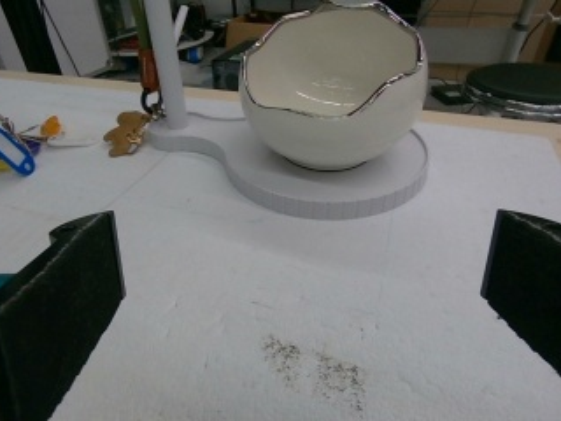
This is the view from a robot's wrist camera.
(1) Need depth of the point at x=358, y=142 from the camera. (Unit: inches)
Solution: Around 9.8in
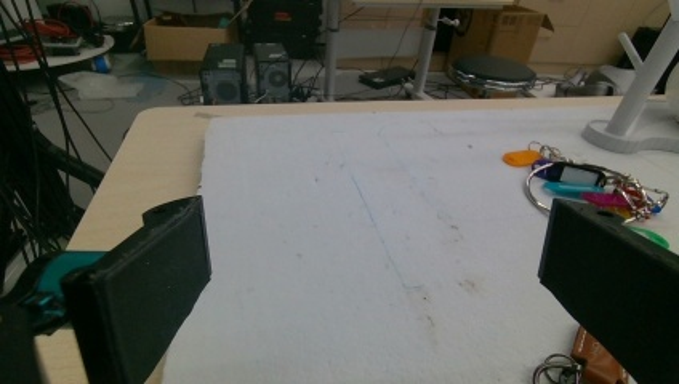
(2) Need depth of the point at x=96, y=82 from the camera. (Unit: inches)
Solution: Around 82.3in
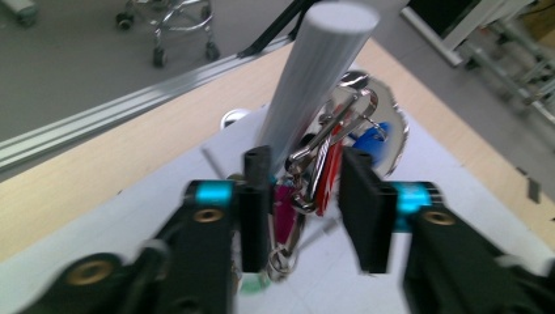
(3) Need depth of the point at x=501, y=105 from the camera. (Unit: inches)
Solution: Around 66.6in
